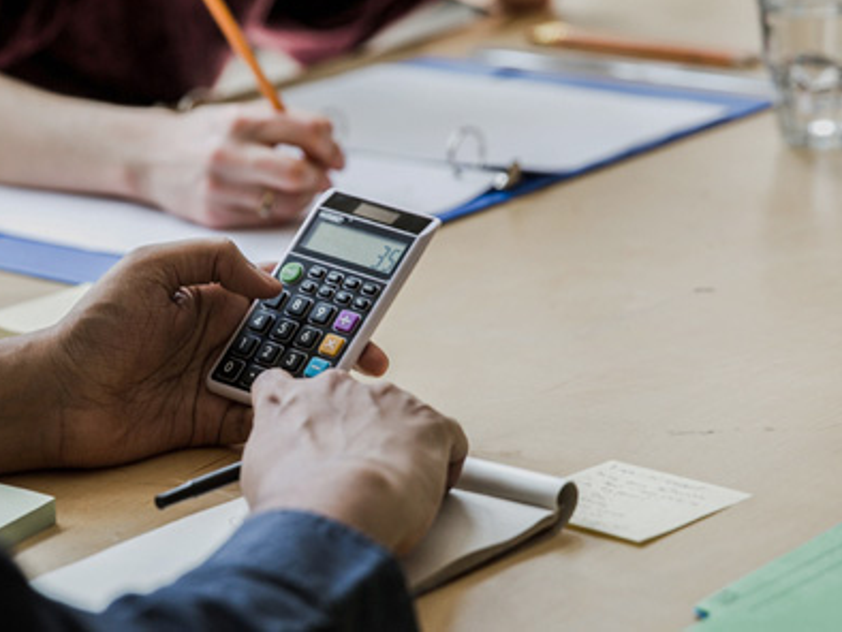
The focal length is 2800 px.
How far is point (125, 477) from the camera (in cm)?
114.1
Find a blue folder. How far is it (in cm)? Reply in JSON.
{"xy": [99, 263], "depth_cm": 137.6}
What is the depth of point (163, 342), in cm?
115.8
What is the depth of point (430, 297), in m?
1.300
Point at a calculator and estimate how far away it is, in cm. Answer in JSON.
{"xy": [325, 293], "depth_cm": 117.4}
